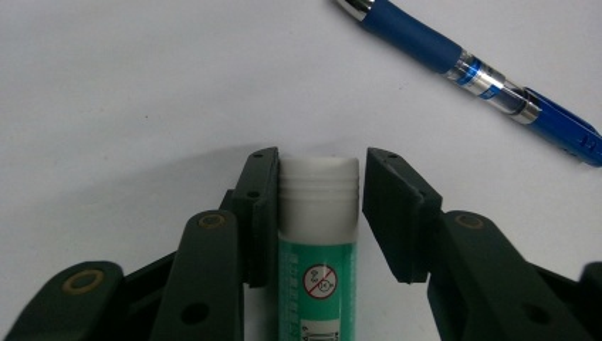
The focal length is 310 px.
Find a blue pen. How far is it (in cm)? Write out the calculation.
Location: (385, 20)
Edges: (466, 88), (482, 62)
Apparent span = √((482 − 466)² + (88 − 62)²) = 31 px
Physical span ≈ 1.1 cm
Distance from the camera = focal length × physical span ÷ apparent span = 310 × 1.1 ÷ 31 = 11.0 cm
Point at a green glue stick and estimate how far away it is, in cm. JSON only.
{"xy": [318, 195], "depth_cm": 8.7}
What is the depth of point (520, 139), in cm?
13.4
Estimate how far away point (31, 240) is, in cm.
9.2
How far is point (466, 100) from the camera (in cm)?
12.7
